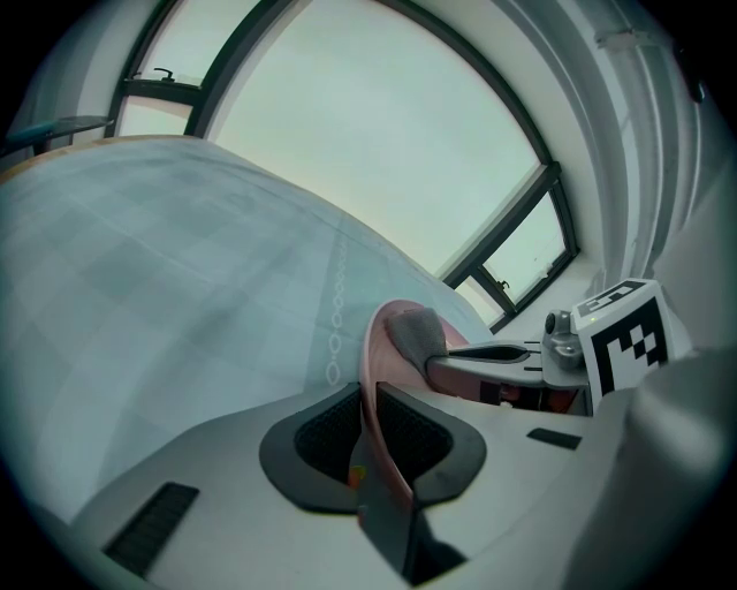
Verify: the spot at pixel (503,320) has smaller depth from the camera than the spot at pixel (438,144).

no

How far off is the spot at pixel (341,409) from whoever took this picture in cm? A rough figure will do. Just the number.

8

How far does the camera sit from the spot at pixel (427,251) in cm? A rough figure will do. Just the number.

98

